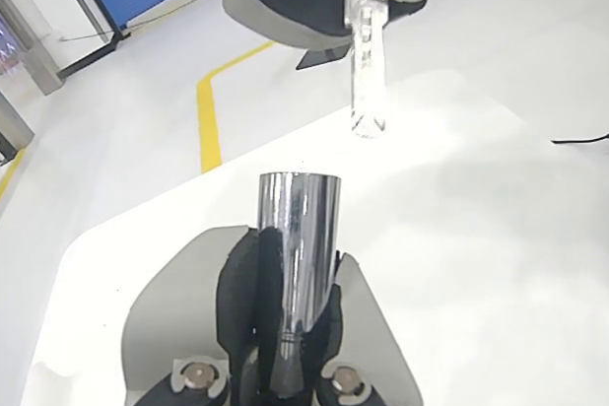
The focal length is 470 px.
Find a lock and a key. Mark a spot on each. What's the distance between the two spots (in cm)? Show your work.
Lock: pixel (302, 235), depth: about 10.7 cm
Key: pixel (365, 81), depth: about 11.7 cm
Difference in the image plane: about 4.3 cm
Depth difference = 11.7 - 10.7 = 1.0 cm
Total distance = sqrt(difference in the image plane^2 + depth difference^2) = sqrt(4.3^2 + 1.0^2) = 4.4 cm
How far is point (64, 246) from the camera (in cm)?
220.8
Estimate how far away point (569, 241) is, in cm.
35.4
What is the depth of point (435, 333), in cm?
35.5
